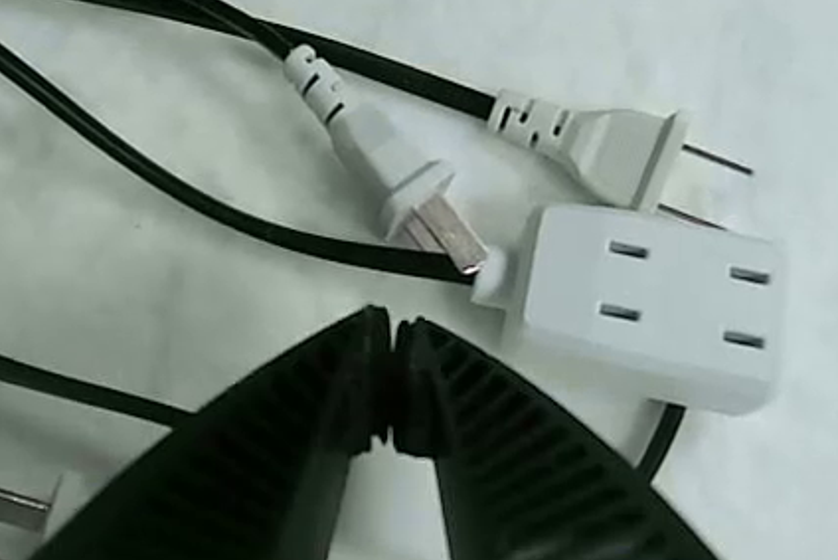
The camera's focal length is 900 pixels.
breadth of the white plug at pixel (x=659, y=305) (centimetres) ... 3.1
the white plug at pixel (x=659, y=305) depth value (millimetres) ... 161
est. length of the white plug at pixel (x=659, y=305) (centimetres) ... 5.4
